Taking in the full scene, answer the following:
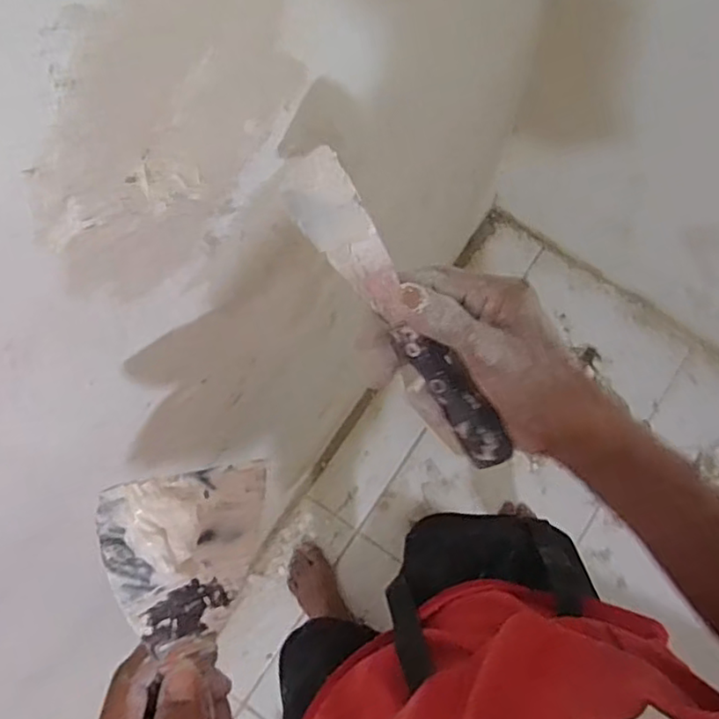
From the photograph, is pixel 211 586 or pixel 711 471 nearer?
pixel 211 586

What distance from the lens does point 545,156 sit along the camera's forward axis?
1.337m

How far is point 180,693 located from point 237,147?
291 mm

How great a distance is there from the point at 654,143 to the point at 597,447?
1.025 m

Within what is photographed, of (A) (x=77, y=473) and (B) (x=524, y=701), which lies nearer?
(B) (x=524, y=701)

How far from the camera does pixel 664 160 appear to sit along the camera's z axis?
1.145 meters

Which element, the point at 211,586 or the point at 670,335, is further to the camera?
the point at 670,335

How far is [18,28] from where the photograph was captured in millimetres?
192

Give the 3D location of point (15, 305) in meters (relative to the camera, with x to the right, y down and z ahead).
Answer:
(-0.143, -0.024, 0.273)

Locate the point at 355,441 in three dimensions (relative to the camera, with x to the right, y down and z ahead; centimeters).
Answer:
(-0.4, 17.3, 142.7)

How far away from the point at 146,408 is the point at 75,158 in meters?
0.265

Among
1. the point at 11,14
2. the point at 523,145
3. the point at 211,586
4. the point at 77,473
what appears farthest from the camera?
the point at 523,145

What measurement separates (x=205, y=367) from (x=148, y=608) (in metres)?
0.212

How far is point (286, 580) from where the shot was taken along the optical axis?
1.426 meters

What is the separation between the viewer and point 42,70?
207 mm

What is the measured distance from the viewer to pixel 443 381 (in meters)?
0.360

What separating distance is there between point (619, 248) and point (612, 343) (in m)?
0.224

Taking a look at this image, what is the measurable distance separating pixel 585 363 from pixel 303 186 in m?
1.225

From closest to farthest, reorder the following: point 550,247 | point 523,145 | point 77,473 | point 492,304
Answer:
point 492,304, point 77,473, point 523,145, point 550,247

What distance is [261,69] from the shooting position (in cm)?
32.0

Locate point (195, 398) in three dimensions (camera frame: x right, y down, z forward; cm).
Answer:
(-13.6, 2.9, 54.8)

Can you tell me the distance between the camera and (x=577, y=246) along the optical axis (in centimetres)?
146.0

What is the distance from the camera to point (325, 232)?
0.361 metres
